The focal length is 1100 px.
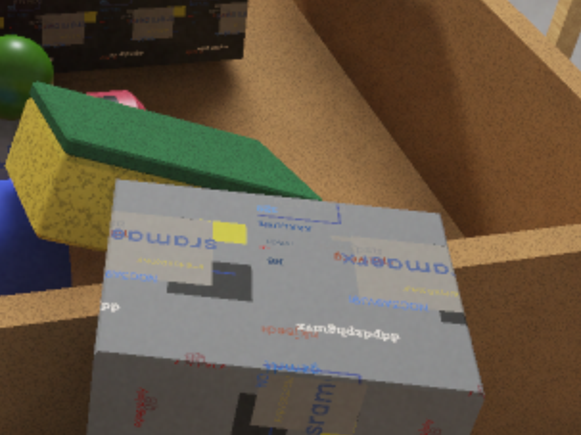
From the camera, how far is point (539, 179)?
0.53 m

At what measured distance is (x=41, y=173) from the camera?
1.239 feet

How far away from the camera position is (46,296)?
0.35 meters

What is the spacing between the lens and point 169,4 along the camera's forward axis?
2.090 ft

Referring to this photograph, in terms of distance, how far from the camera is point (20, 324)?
340mm

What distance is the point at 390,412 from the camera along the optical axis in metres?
0.28

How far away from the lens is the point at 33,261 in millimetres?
409

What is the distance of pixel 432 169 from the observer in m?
0.62
